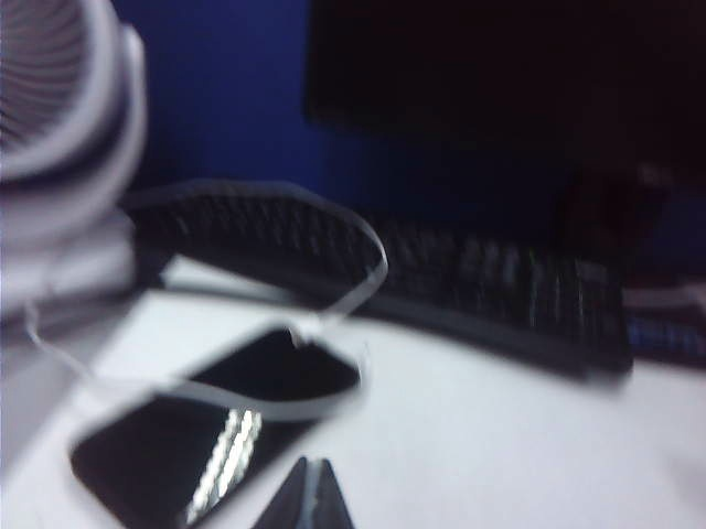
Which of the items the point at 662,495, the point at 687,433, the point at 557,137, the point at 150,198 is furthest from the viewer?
the point at 150,198

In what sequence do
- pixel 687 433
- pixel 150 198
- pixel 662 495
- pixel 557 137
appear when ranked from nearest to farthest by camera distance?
1. pixel 662 495
2. pixel 687 433
3. pixel 557 137
4. pixel 150 198

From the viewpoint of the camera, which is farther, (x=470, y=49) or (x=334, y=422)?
(x=470, y=49)

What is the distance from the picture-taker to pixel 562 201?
0.53 metres

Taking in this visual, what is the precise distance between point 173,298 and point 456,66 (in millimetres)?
293

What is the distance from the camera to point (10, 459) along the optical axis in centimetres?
26.1

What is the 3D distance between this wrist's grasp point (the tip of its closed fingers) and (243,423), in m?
0.22

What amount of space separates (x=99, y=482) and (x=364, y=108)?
0.33 metres

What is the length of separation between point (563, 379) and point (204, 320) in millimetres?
288

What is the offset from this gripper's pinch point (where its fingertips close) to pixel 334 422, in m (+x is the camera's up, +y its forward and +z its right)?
(-0.063, 0.227, -0.009)

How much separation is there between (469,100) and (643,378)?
27.5 centimetres

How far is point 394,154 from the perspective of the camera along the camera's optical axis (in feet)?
1.91

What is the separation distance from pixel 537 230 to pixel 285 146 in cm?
31.9

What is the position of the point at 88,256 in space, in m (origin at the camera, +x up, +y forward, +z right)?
(0.008, 0.409, -0.223)

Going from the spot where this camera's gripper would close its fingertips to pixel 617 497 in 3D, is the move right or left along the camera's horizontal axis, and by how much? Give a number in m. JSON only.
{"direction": "right", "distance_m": 0.165}

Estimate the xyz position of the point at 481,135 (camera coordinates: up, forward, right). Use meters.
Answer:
(0.114, 0.437, 0.104)

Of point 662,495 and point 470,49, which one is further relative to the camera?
point 470,49

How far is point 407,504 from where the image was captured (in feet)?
0.91

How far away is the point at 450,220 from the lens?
2.021ft

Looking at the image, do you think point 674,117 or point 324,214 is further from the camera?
point 324,214

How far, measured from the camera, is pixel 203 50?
0.54 meters

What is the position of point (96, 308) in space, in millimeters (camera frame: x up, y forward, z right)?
(-33, 392, -207)

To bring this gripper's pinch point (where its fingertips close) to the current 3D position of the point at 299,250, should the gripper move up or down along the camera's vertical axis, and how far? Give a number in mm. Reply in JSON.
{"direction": "up", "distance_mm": 52}

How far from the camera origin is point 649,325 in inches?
19.09

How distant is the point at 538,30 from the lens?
37.2 cm

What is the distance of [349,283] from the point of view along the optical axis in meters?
0.43

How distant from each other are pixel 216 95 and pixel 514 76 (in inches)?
13.07
